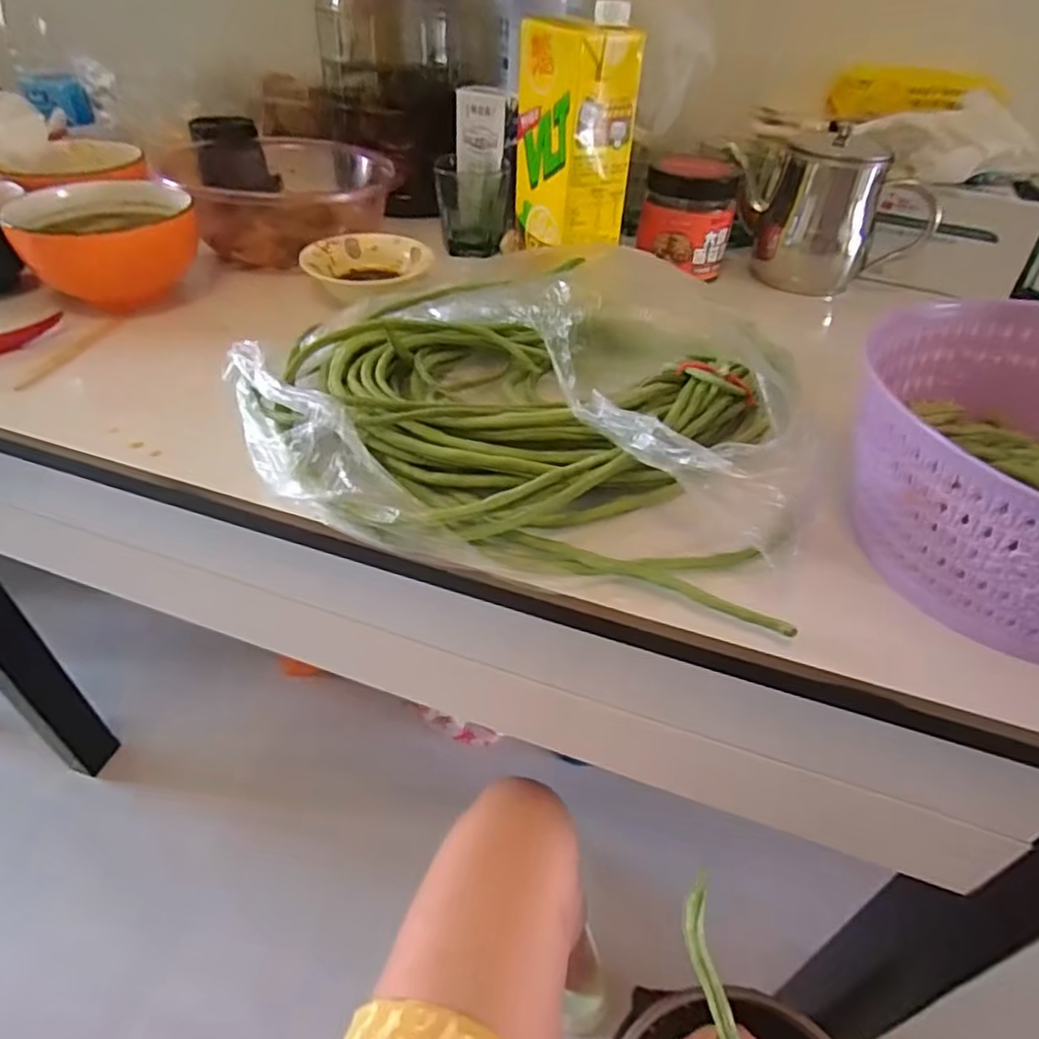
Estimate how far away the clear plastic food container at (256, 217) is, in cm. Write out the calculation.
Opposite edges: (163, 177), (388, 159)
Real size ~ 22.6 cm
Size in the image = sqrt((388 - 163)**2 + (177 - 159)**2) = 226 px
Focal length ~ 650 px
Distance = focal length * real size / size in the image = 650 * 22.6 / 226 = 65.0 cm
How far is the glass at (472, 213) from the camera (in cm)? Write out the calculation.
Opposite edges: (452, 155), (452, 256)
Real size ~ 10.3 cm
Size in the image = 256 - 155 = 101 px
Distance = focal length * real size / size in the image = 650 * 10.3 / 101 = 66.3 cm
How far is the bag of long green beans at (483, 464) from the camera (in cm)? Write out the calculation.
Opposite edges: (229, 351), (810, 476)
Real size ~ 36.0 cm
Size in the image = sqrt((810 - 229)**2 + (476 - 351)**2) = 594 px
Distance = focal length * real size / size in the image = 650 * 36.0 / 594 = 39.4 cm
